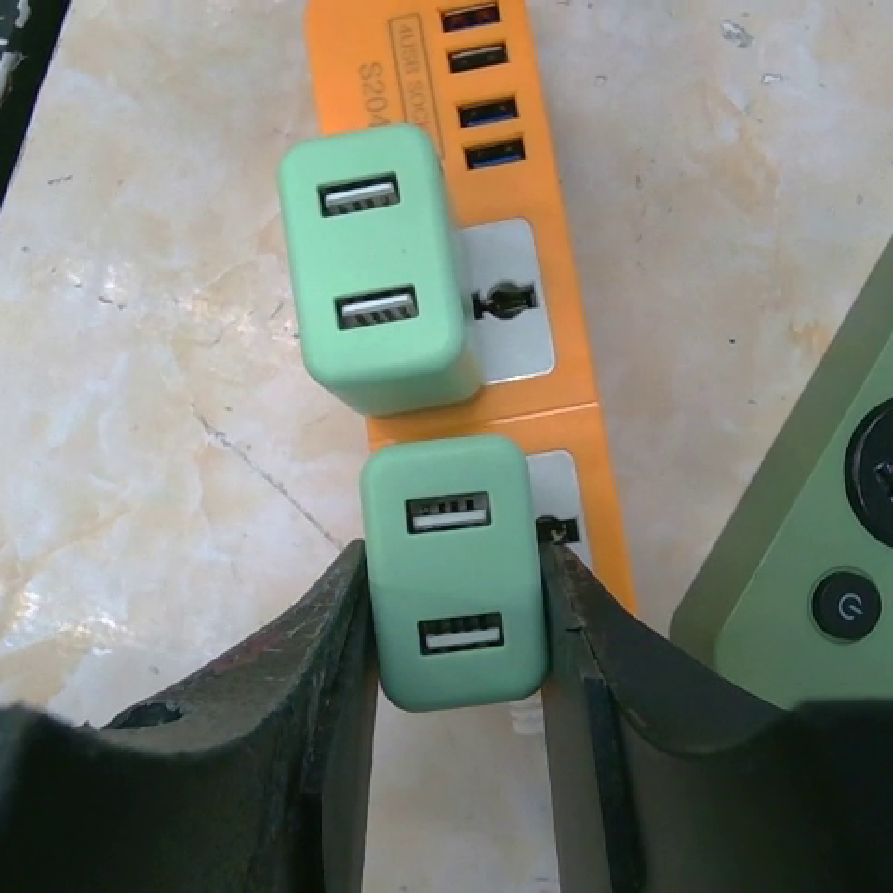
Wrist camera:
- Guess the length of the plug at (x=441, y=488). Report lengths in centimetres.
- About 3.9 centimeters.
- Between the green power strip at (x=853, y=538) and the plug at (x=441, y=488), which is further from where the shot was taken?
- The green power strip.
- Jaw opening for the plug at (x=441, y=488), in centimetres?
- About 2.5 centimeters.
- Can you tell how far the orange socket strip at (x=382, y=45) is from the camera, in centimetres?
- About 17.1 centimeters.
